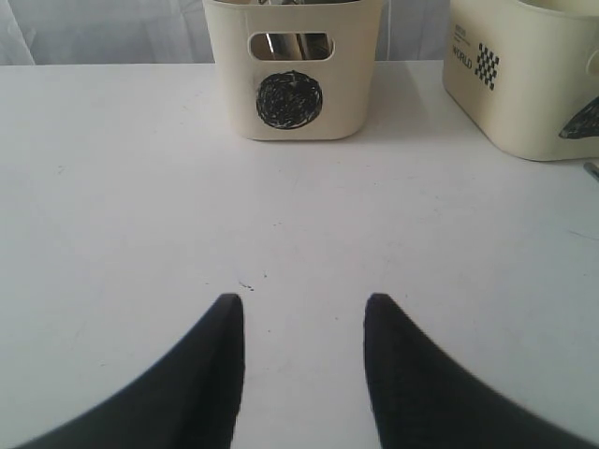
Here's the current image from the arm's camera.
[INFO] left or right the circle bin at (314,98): right
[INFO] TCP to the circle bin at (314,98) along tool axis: 0.365 metres
